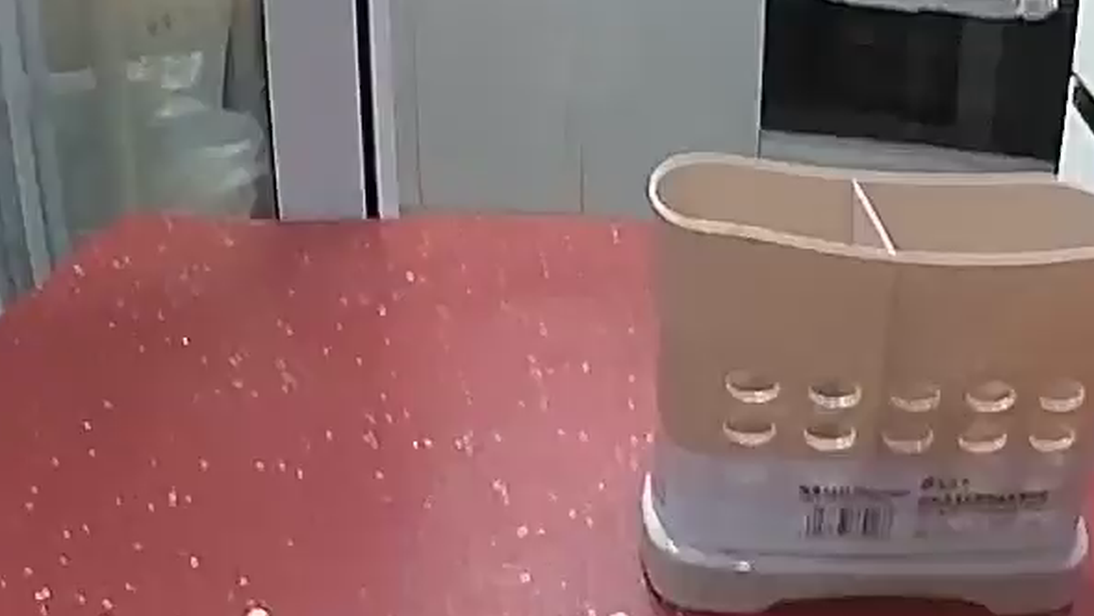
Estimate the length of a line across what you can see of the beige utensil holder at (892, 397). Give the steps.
Physical size ≈ 14.4 cm
Opposite edges: (896, 598), (905, 173)
Size in the image = √((905 − 896)² + (598 − 173)²) = 425 px
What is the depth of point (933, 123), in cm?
200.6
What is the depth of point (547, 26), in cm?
210.4
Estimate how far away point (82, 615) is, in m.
0.371
